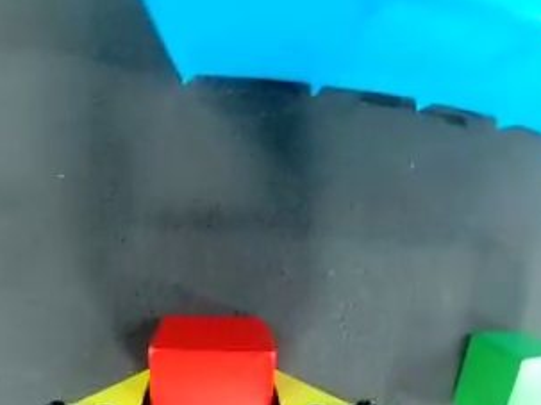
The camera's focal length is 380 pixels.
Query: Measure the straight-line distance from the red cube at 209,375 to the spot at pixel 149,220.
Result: Approximately 4.7 cm
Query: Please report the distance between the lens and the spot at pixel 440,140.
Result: Approximately 11.3 cm
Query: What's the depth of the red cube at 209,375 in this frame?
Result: Approximately 8.1 cm
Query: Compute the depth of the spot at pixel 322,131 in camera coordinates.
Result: Approximately 10.8 cm
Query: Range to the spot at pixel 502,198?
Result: Approximately 11.5 cm
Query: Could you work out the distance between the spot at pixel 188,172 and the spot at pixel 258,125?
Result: Approximately 2.4 cm
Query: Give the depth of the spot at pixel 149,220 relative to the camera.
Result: Approximately 10.2 cm
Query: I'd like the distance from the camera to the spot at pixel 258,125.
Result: Approximately 10.6 cm
